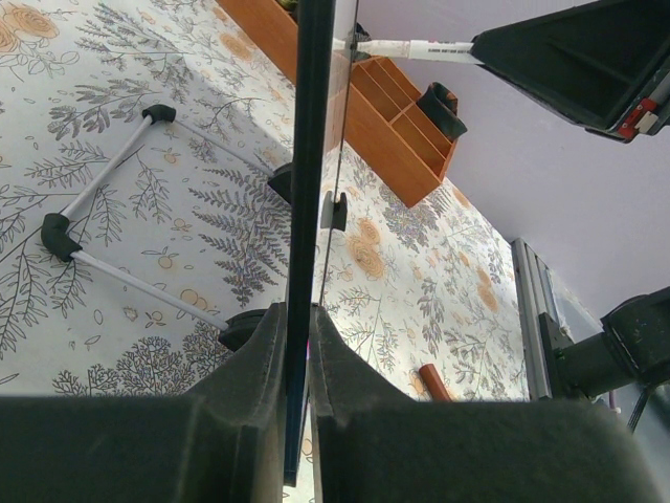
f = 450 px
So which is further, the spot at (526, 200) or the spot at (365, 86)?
The spot at (526, 200).
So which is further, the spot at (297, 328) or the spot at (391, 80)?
The spot at (391, 80).
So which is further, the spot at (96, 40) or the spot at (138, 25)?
The spot at (138, 25).
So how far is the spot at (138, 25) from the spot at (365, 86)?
~0.346 m.
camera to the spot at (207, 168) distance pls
~0.336 m.
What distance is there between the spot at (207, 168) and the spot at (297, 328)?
~0.247 m.
